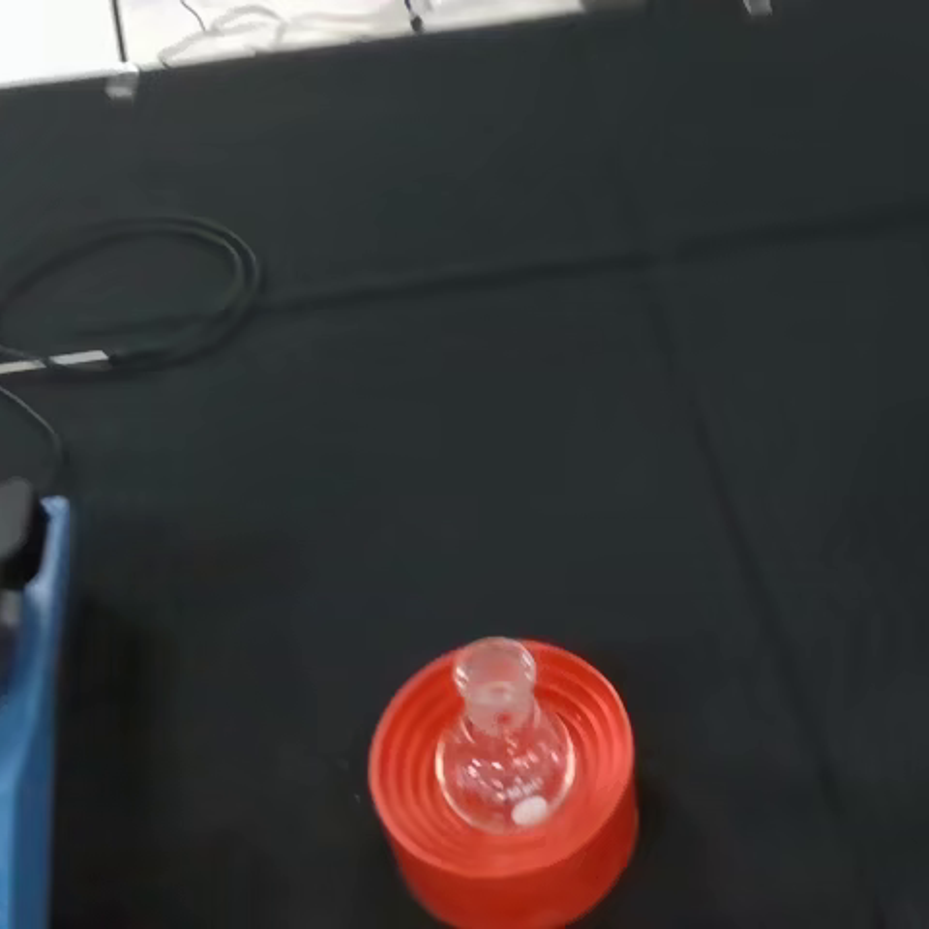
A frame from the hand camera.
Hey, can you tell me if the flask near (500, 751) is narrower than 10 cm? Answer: yes
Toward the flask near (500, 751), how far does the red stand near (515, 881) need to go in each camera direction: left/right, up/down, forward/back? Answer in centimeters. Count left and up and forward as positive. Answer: 1, 4, 1
